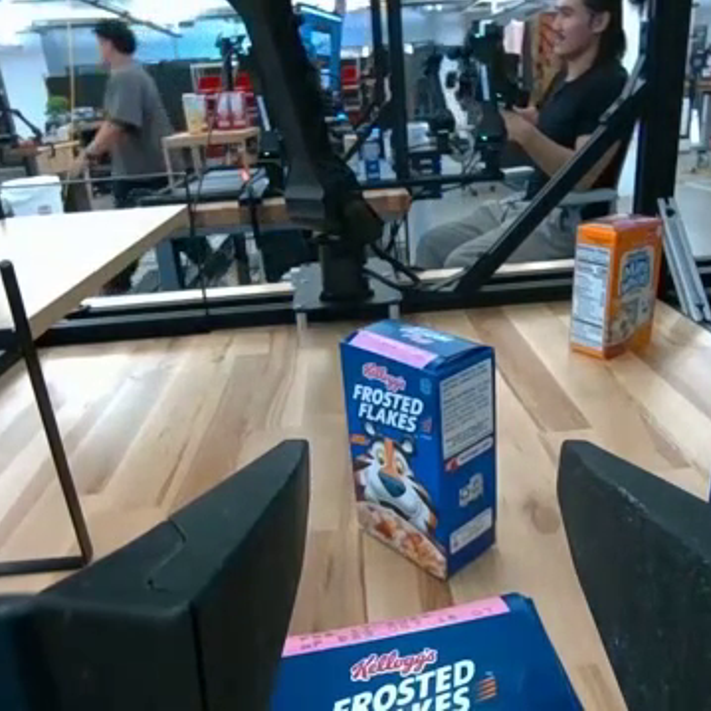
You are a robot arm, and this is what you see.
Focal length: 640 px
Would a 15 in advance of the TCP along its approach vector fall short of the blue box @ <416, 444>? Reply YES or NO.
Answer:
NO.
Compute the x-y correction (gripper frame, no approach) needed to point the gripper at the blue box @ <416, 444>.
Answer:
Right by 0.2 in, then down by 3.7 in.
